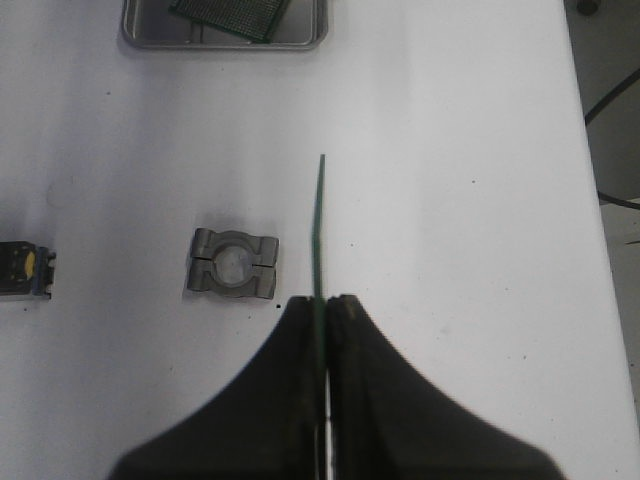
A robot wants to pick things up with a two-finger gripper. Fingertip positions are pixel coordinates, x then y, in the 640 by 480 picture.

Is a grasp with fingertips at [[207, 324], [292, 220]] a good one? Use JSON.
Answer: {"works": true}

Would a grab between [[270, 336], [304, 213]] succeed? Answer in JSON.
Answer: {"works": false, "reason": "slips"}

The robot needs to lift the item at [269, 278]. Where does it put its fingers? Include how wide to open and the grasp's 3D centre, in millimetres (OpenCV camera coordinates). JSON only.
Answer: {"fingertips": [[228, 315], [242, 218]], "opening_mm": 62, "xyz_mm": [-53, 30, 306]}

